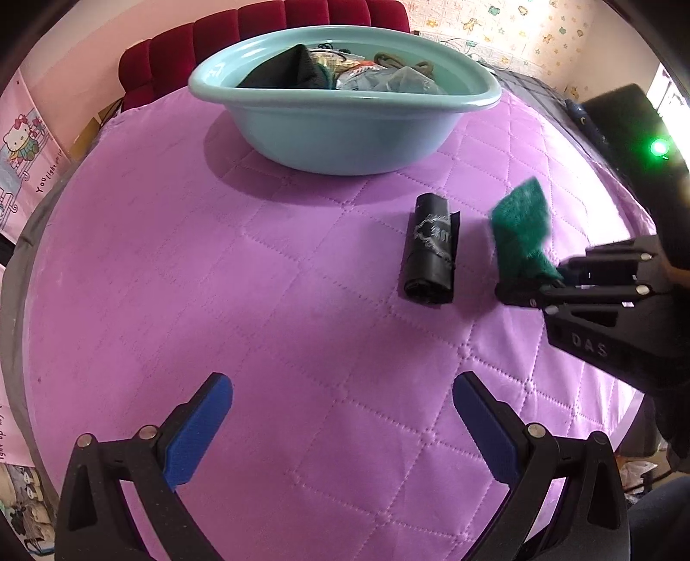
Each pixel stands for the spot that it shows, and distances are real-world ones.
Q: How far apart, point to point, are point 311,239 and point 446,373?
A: Between point 311,239 and point 446,373, the distance is 12.6 centimeters.
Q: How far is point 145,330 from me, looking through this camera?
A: The distance from the camera to point 145,330 is 15.0 centimeters.
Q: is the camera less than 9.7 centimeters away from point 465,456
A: No
